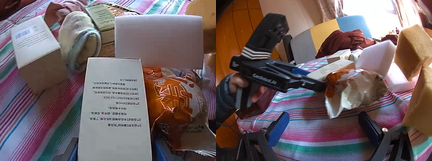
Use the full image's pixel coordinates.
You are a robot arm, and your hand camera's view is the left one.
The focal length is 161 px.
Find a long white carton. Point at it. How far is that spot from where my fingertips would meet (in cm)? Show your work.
Where the fingertips would meet: at (116, 140), depth: about 13.1 cm
Long white carton: at (114, 109), depth: about 11.8 cm
Forward = object depth - fingertip depth = 11.8 - 13.1 = -1.3 cm
Right of the fingertips: about -0.2 cm
Down from the fingertips: about -2.7 cm
Straight-line distance = sqrt(forward^2 + right^2 + down^2) = sqrt((-1.3)^2 + (-0.2)^2 + (-2.7)^2) = 3.0 cm
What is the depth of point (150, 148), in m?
0.10
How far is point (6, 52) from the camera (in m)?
0.21
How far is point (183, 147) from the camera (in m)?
0.12
